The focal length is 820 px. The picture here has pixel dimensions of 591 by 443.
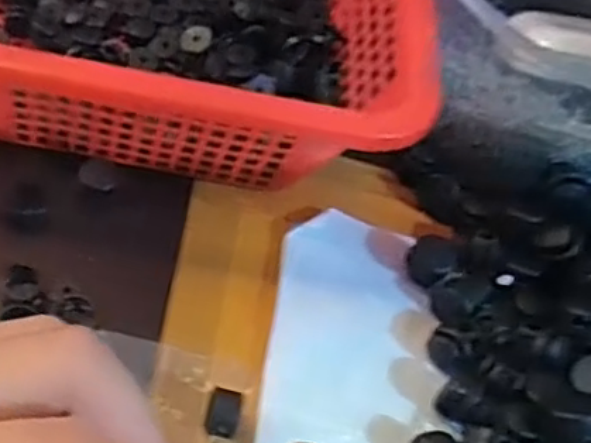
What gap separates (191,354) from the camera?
0.965 feet

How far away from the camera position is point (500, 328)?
0.321m

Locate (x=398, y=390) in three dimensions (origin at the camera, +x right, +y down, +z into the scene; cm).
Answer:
(3.4, 6.2, 31.3)

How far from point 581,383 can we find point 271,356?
0.336 ft

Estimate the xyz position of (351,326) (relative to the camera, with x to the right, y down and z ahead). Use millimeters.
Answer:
(18, 41, 324)

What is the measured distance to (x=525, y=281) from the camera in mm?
337

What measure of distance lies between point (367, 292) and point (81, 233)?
0.374ft

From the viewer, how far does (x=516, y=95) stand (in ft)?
1.227

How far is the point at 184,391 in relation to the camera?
28.5 cm

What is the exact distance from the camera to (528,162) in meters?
0.351

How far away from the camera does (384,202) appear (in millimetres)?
367

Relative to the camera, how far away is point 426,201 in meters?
0.366

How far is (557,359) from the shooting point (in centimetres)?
31.4

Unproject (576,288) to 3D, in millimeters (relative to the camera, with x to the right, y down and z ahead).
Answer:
(95, 26, 331)
